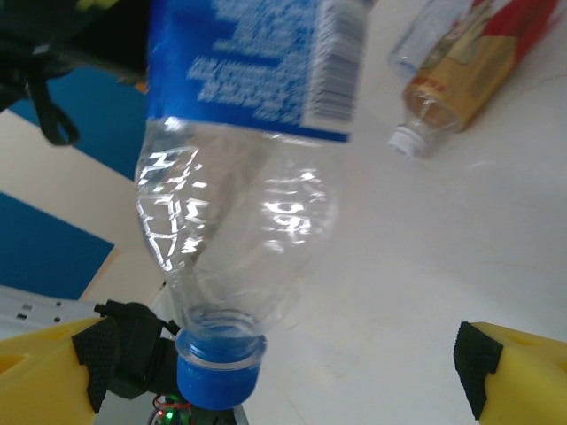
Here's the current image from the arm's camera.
| Distance (the blue cap @ x=221, y=372, the amber bottle @ x=469, y=62) | 30 cm |
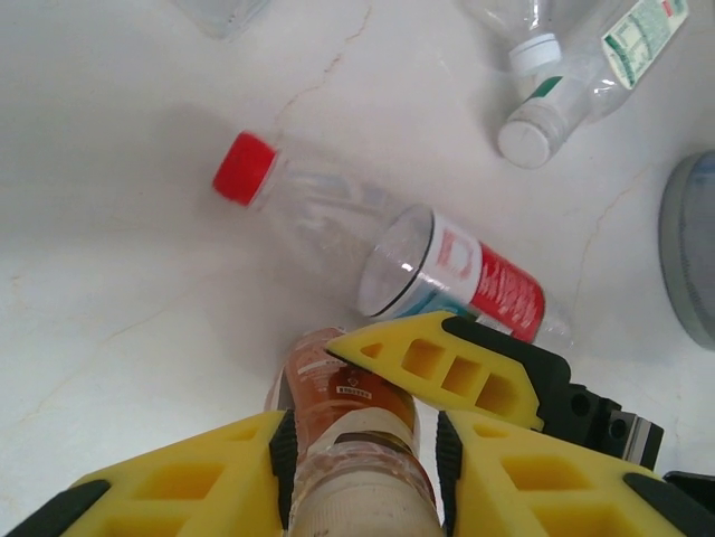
| Distance (the surface at x=331, y=167, the red-capped bottle @ x=380, y=241) | 5 cm |
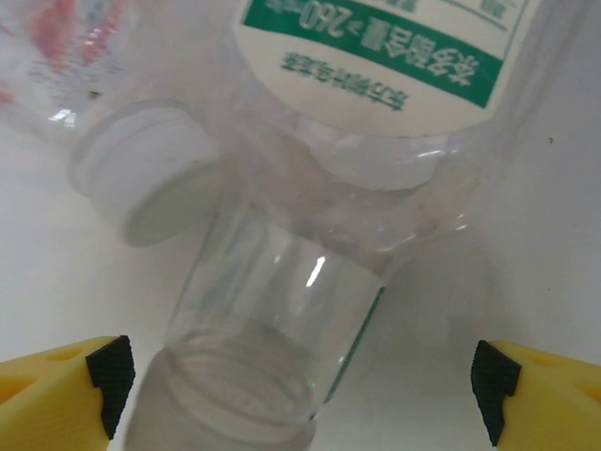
| Distance (the surface at x=428, y=211, the cream-and-green label @ x=376, y=44) | 7 cm |
